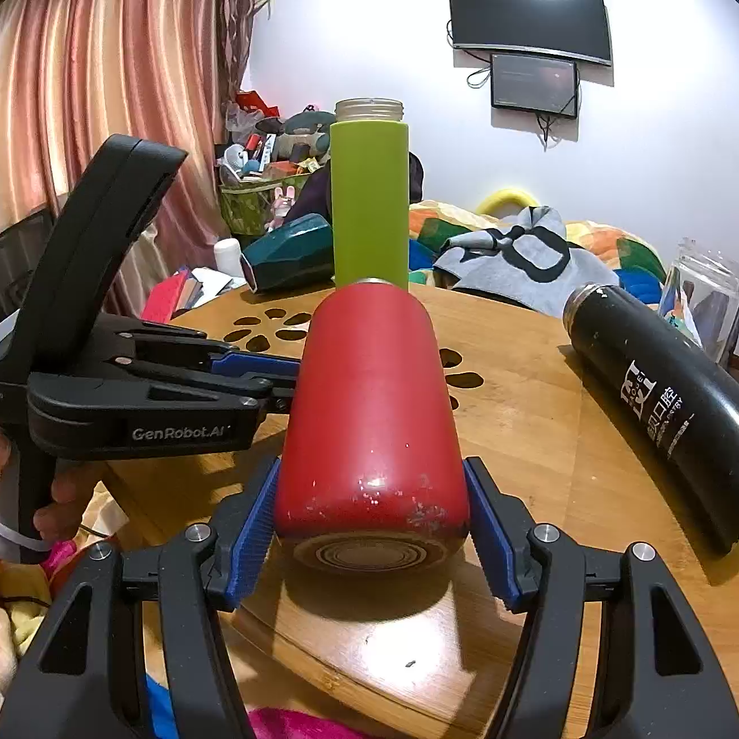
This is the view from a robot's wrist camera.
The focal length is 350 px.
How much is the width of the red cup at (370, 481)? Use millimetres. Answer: Close to 54 millimetres.
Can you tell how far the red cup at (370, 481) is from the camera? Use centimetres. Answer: Its depth is about 8.7 centimetres.
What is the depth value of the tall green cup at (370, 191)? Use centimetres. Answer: Approximately 23.6 centimetres.
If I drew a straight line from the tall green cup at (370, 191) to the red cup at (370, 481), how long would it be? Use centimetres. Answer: The distance is about 22.2 centimetres.
